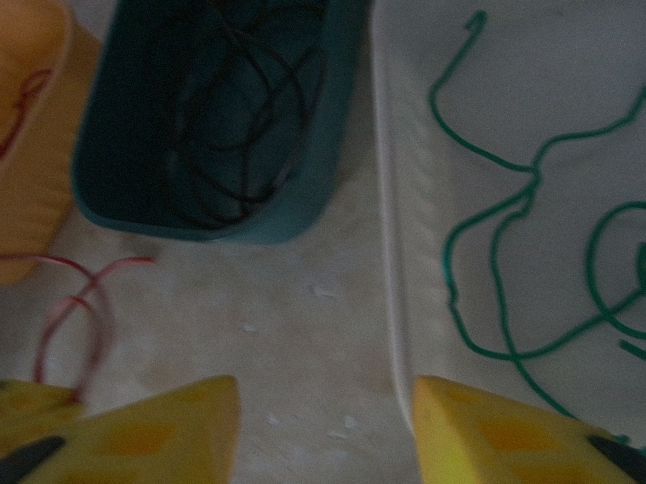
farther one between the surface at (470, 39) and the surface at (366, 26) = The surface at (366, 26).
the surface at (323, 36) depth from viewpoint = 0.19 metres.
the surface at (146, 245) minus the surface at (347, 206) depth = 0.06 metres.
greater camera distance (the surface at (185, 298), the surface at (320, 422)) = The surface at (185, 298).
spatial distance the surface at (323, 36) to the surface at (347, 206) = 0.09 metres.
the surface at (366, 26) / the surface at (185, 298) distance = 0.22 metres.
